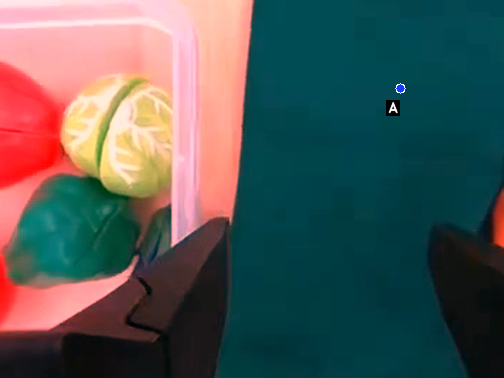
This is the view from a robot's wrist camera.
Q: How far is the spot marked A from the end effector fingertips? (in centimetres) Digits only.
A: 12.0
